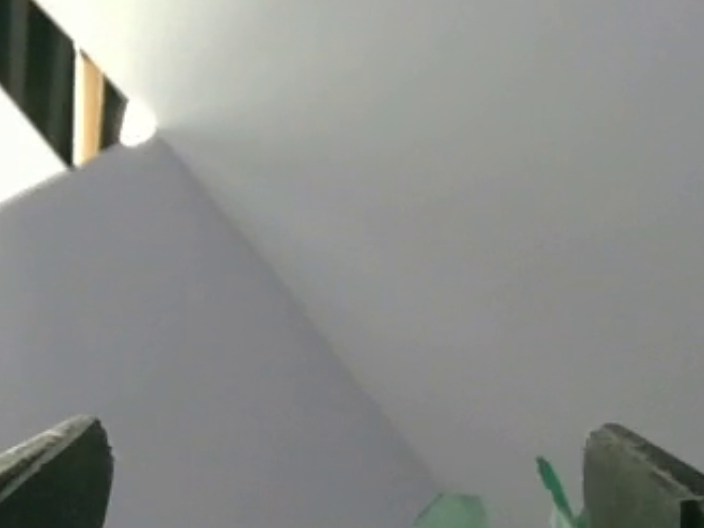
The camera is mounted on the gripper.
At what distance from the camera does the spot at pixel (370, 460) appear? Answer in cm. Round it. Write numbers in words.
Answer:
sixty-eight centimetres
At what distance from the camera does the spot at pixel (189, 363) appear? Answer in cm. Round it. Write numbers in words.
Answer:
sixty-eight centimetres
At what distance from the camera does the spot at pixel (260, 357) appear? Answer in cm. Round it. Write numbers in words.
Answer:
seventy centimetres
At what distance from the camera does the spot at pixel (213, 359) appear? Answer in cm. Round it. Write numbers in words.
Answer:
sixty-nine centimetres
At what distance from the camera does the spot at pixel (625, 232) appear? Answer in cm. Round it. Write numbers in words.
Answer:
forty-four centimetres
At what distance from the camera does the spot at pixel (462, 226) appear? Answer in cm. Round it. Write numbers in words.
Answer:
fifty-three centimetres
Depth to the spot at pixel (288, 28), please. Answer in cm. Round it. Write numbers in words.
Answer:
fifty-eight centimetres
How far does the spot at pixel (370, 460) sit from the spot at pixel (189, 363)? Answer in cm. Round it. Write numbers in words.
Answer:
seventeen centimetres
